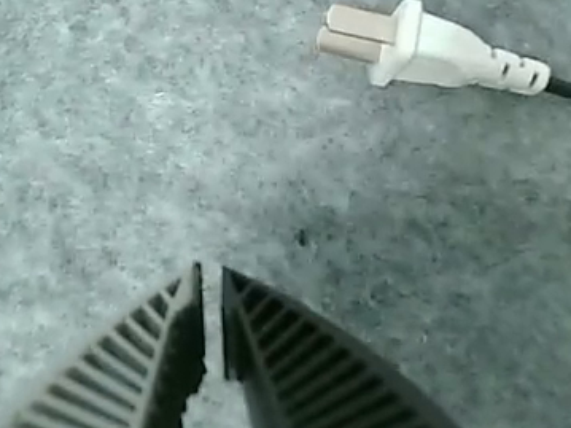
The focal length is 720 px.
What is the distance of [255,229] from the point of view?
170mm

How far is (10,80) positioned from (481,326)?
129 mm

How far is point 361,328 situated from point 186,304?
0.201 feet

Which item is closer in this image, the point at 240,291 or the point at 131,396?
the point at 131,396

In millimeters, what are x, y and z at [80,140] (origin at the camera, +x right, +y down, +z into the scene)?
(-51, -18, 176)

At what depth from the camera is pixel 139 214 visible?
17.2 cm

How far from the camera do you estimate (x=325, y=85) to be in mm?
174

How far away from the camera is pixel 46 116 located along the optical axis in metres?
0.18

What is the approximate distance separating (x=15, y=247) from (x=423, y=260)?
0.317 feet

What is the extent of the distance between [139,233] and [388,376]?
0.09 meters

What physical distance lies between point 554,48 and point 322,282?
3.13 inches

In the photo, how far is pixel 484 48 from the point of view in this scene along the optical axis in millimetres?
160

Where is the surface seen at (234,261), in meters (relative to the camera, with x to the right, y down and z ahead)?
(-0.012, 0.011, 0.169)

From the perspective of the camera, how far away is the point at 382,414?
9.1 cm

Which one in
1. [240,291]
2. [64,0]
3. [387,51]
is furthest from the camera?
[64,0]

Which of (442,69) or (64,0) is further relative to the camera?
(64,0)

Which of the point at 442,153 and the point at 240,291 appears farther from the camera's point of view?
the point at 442,153

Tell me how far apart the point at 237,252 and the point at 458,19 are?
79 millimetres

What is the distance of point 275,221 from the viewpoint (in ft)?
0.56

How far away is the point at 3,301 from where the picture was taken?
0.560 ft

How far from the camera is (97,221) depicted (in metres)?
0.17

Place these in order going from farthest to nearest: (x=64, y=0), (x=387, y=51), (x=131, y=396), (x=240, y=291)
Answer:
(x=64, y=0) → (x=387, y=51) → (x=240, y=291) → (x=131, y=396)

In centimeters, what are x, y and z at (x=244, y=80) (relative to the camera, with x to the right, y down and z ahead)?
(-1.0, -3.3, 17.6)
